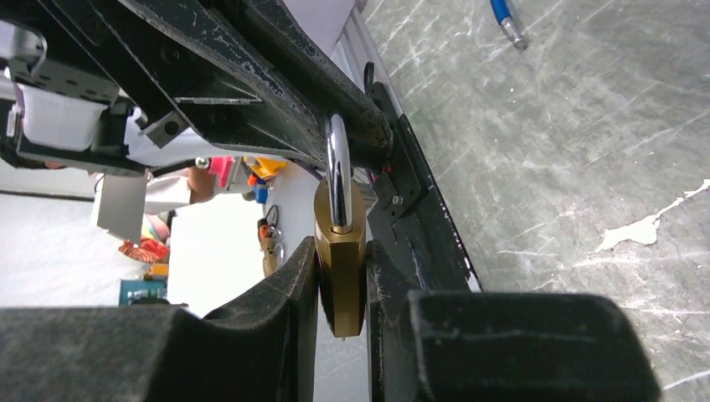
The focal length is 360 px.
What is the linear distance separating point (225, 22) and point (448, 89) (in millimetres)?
312

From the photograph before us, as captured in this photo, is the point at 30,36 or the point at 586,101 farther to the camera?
the point at 586,101

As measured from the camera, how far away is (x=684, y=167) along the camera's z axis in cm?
20.4

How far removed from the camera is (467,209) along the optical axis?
34.4 centimetres

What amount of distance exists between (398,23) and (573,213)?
35.5cm

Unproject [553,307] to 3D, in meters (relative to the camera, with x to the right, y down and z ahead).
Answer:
(0.019, 0.010, 0.035)

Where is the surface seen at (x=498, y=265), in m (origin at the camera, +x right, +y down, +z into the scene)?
(0.116, 0.056, 0.306)

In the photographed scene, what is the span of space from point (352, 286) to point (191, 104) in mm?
104

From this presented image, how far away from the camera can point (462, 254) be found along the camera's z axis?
1.122 feet

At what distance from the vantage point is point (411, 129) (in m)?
0.44

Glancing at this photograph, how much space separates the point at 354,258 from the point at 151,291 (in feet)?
9.03

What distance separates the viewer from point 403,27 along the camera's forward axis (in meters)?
0.48

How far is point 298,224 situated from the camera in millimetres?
733

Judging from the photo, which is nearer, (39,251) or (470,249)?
(470,249)

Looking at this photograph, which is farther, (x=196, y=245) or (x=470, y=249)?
(x=196, y=245)

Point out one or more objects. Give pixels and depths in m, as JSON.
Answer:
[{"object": "shackle", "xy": [336, 167], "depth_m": 0.104}]

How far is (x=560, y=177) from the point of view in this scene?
0.27m

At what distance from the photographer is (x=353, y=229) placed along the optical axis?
0.364ft
